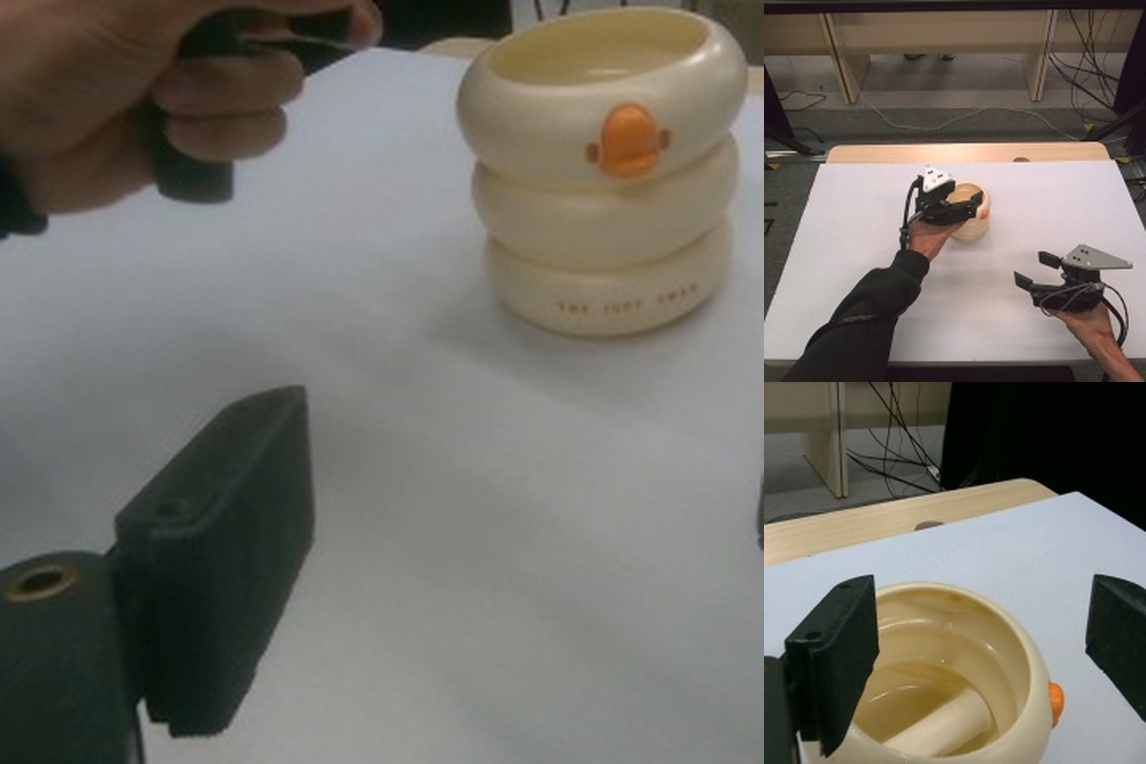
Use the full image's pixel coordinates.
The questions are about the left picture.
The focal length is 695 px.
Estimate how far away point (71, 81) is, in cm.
20.8
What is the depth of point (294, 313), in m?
0.332
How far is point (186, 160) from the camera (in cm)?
24.4
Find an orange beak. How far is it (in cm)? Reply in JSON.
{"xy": [625, 138], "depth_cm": 21.5}
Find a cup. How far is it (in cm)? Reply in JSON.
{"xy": [606, 176], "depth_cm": 22.7}
